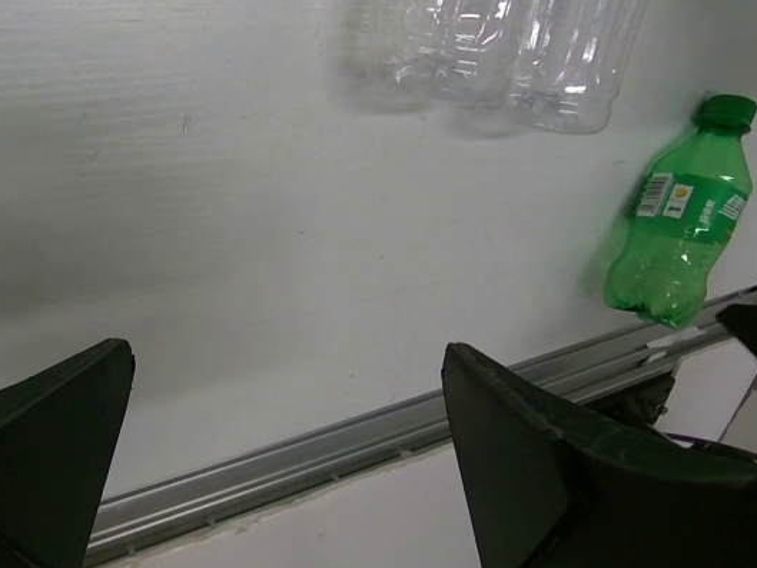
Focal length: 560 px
Depth reading at the green bottle near (697, 185)? -> around 363 millimetres
What's the end-to-end length of the green bottle near (697, 185)? -> around 155 millimetres
